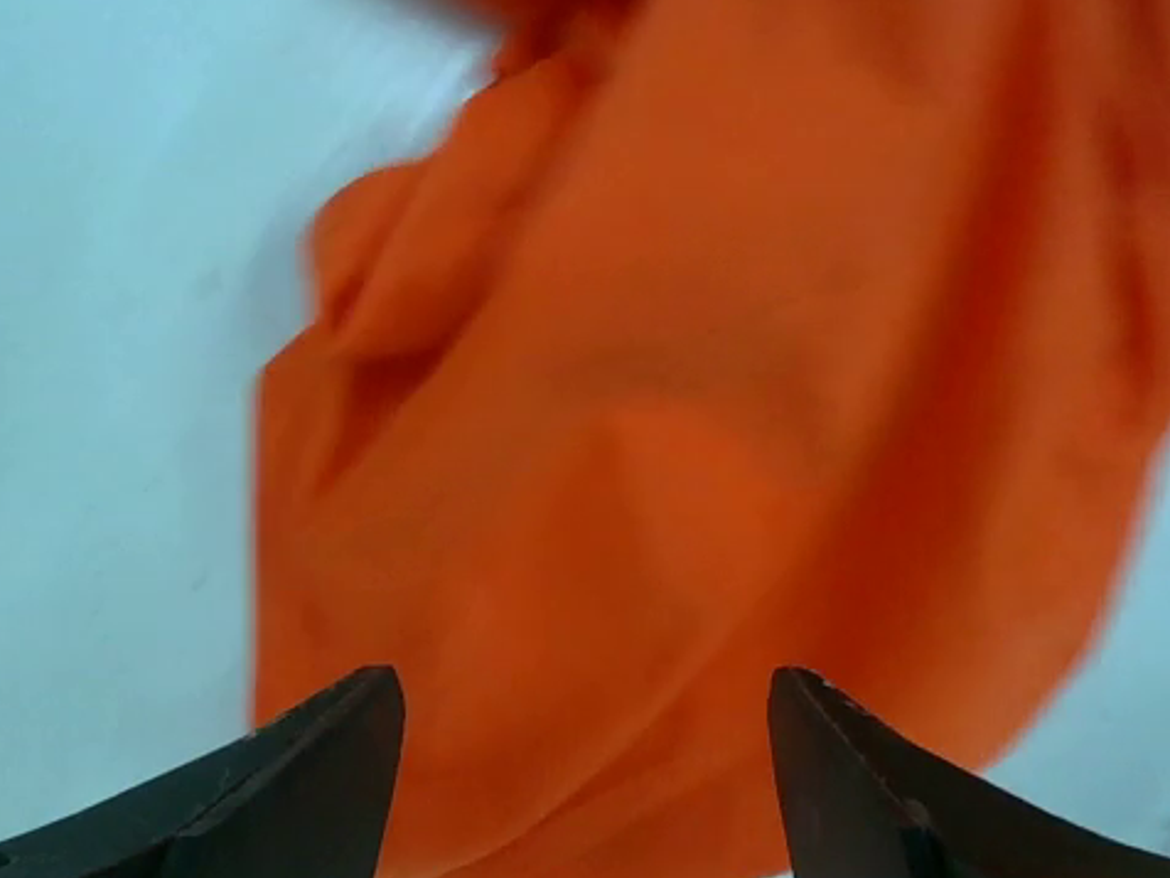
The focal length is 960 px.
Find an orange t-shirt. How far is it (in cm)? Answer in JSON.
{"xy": [768, 338], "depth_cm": 23.6}
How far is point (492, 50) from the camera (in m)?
0.229
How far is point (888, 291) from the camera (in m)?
0.235
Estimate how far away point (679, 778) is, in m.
0.267
